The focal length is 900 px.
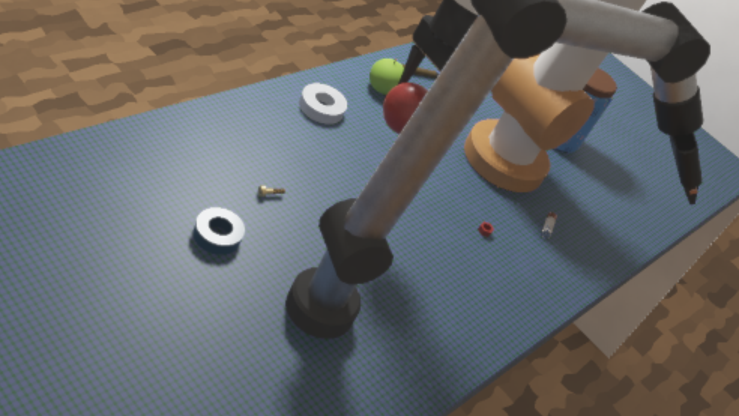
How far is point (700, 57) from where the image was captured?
1.021 meters

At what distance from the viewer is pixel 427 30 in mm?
1111

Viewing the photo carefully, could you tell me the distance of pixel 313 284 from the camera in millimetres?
1051

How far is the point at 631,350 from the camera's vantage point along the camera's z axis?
216.5cm

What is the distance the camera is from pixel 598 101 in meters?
1.454

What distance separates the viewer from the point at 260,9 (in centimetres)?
260.8

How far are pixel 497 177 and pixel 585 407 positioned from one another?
0.816 meters

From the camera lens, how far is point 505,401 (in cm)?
191.3

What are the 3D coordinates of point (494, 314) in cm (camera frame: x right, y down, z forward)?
(16.7, 14.2, 120.1)

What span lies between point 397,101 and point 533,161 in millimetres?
381

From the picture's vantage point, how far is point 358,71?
1483mm

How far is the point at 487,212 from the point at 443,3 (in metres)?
0.389

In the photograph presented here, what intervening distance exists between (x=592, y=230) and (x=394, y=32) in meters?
1.526

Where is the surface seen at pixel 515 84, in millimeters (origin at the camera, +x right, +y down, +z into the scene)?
(219, -184, 1329)

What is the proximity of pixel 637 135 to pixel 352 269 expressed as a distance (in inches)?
34.71

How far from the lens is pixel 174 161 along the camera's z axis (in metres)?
1.183

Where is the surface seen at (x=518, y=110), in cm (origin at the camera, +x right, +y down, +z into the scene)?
(22.4, -14.6, 133.4)
